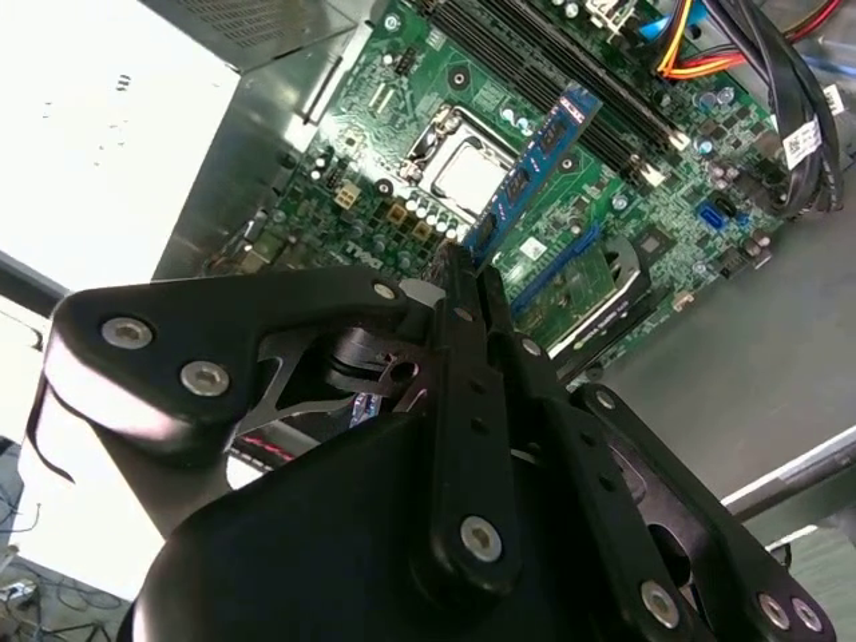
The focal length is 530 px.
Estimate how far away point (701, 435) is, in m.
0.26
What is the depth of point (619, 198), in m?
0.30
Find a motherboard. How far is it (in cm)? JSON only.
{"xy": [649, 210], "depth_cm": 30.2}
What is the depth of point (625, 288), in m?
0.26
